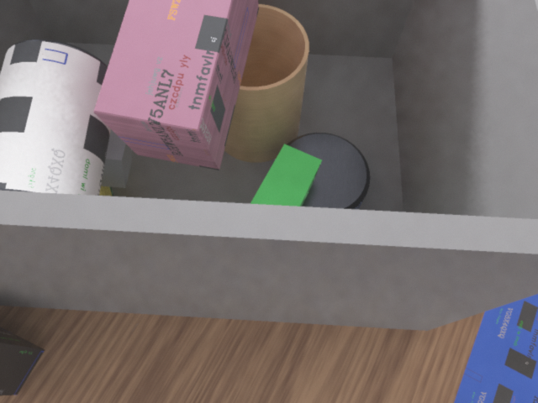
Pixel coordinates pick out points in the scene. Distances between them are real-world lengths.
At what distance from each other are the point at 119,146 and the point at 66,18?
0.640 ft

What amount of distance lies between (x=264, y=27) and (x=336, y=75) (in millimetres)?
121

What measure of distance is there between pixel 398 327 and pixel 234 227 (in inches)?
9.44

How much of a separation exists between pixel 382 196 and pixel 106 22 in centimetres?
33.1

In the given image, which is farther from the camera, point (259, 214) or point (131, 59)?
point (131, 59)

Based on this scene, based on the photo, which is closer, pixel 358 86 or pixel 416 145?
pixel 416 145

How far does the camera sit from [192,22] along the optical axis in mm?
243

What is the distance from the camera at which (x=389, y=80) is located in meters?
0.453

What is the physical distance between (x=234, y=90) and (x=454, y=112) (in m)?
0.151

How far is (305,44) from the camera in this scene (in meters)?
0.329

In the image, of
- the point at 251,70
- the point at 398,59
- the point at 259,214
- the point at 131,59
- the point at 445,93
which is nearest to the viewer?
the point at 259,214

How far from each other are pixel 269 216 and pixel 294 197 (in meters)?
0.161

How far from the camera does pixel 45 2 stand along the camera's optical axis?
1.385 ft

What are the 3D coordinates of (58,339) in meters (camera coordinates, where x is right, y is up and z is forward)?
(-0.173, -0.114, 0.350)

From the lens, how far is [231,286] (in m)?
0.236

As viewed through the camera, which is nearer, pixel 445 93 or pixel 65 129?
pixel 65 129

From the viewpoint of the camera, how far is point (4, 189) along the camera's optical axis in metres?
0.243

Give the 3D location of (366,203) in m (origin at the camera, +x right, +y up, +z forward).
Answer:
(0.090, -0.002, 0.396)

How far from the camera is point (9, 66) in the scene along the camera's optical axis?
272mm

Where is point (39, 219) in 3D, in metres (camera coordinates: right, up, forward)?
(-0.085, -0.007, 0.157)

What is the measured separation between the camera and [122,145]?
1.128ft

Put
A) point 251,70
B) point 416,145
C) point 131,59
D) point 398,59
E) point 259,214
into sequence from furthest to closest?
point 398,59
point 251,70
point 416,145
point 131,59
point 259,214

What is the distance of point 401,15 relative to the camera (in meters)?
0.412
